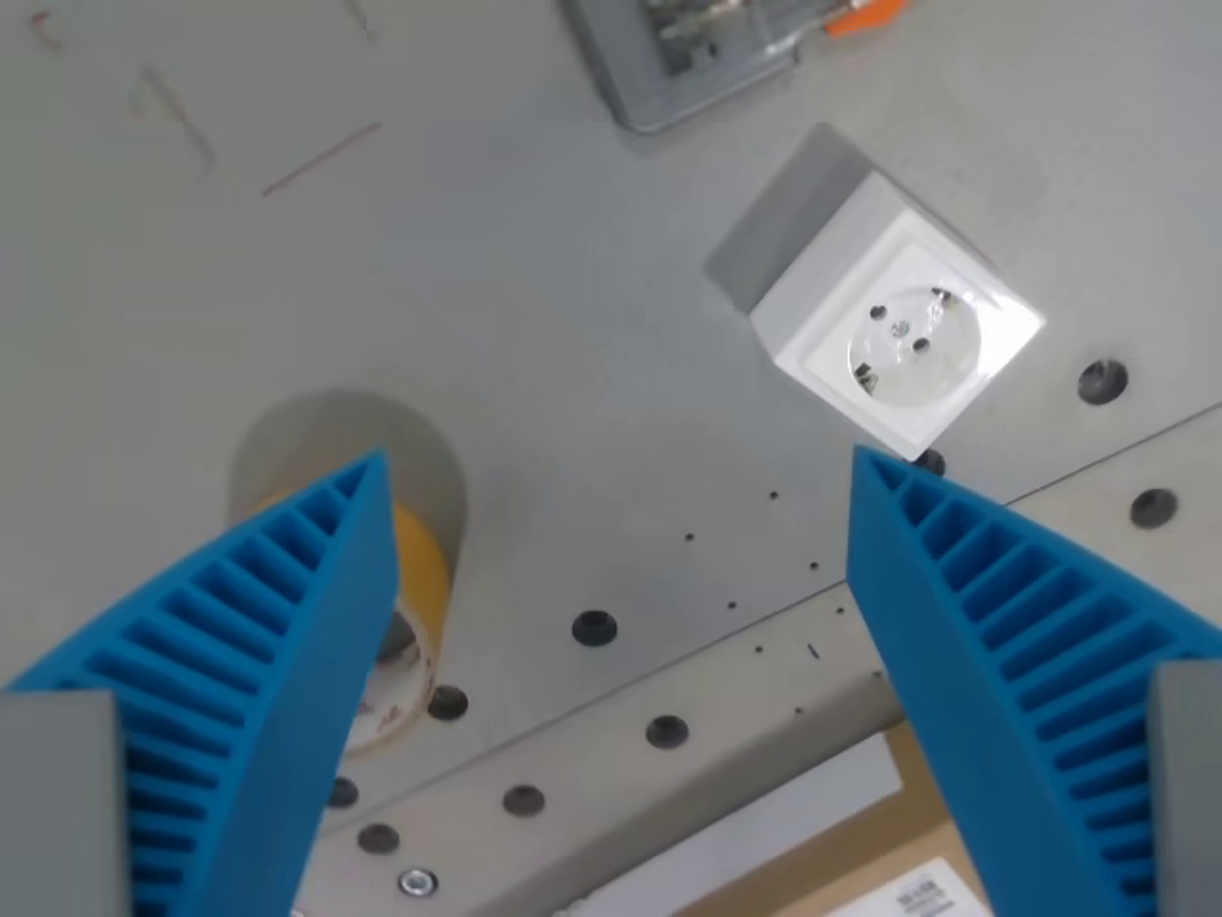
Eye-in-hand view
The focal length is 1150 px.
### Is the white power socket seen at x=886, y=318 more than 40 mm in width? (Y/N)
Y

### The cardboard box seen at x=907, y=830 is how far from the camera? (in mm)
Close to 439 mm.

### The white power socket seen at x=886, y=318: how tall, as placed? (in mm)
It's 51 mm tall.

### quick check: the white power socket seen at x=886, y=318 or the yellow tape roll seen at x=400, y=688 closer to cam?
The white power socket sits closer.

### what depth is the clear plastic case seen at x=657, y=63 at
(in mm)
The camera is 351 mm from the clear plastic case seen at x=657, y=63.

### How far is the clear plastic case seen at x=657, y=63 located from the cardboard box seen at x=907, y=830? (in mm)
Estimated: 290 mm.

